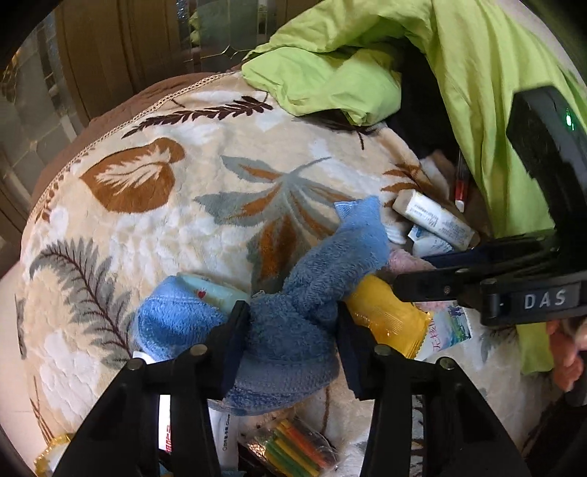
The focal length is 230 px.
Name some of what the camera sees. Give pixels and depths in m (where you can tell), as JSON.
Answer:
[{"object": "crayon pack", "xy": [294, 448]}, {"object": "blanket", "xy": [154, 228], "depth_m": 0.167}, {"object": "blue towel", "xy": [312, 290], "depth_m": 0.114}, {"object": "yellow pouch", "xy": [385, 316], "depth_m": 0.126}]

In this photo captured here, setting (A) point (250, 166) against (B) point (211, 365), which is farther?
(A) point (250, 166)

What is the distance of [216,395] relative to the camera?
0.205 feet

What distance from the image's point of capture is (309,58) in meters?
0.263

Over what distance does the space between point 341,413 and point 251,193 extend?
192 mm

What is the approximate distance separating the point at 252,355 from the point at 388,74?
0.329m

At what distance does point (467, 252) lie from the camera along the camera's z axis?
131mm

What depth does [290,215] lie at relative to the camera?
18.9cm

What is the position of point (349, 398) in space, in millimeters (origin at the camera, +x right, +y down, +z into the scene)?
(40, 103, 126)

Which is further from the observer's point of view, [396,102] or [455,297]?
[396,102]

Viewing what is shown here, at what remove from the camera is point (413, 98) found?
0.224 metres

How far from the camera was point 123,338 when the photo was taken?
4.90 inches

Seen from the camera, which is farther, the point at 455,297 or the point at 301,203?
the point at 301,203

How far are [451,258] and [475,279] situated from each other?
70 millimetres

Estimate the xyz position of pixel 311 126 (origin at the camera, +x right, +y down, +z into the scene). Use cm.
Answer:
(2.7, -15.9, 26.3)

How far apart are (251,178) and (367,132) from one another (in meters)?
0.175

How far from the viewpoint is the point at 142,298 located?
14.1 centimetres

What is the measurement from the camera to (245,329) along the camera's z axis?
4.05 inches
